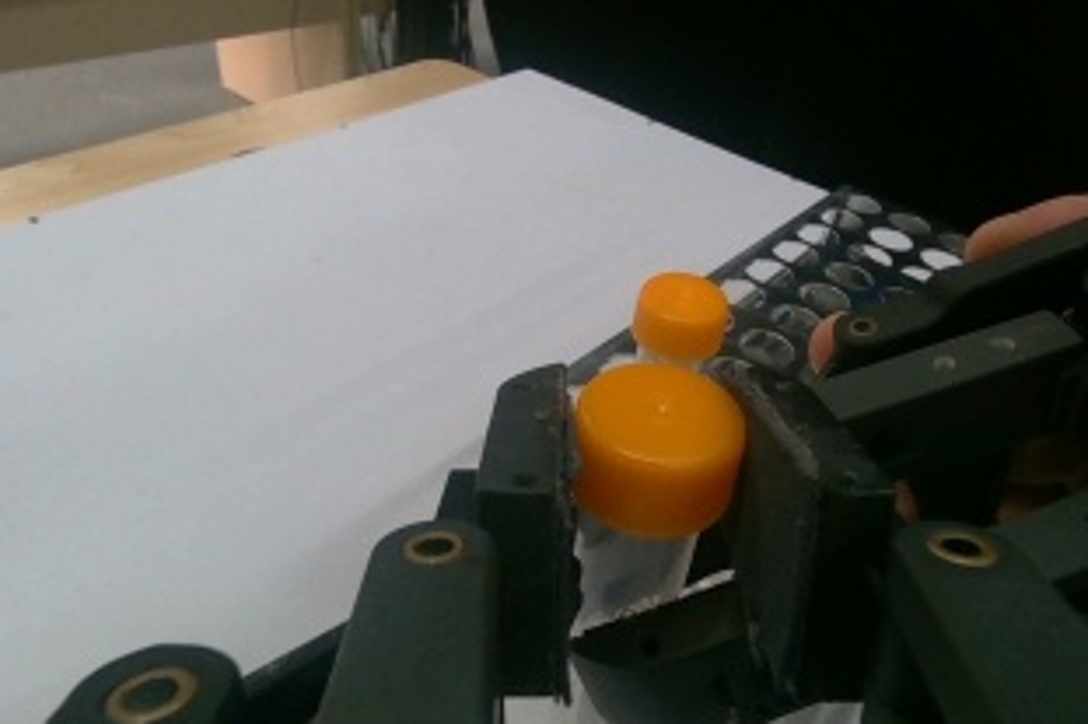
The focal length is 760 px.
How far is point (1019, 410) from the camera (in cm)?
12.8
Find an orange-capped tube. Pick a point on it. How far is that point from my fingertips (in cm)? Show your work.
Where the fingertips would meet: pixel (633, 470), depth ≈ 11.4 cm
Orange-capped tube: pixel (680, 320), depth ≈ 16.8 cm
Ahead = object depth - fingertip depth = 16.8 - 11.4 = 5.4 cm
Right of the fingertips ≈ 1.5 cm
Down from the fingertips ≈ -3.0 cm
Straight-line distance = √(ahead² + right² + down²) = √(5.4² + 1.5² + (-3.0)²) = 6.4 cm
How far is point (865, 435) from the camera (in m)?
0.128
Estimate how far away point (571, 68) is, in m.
1.369
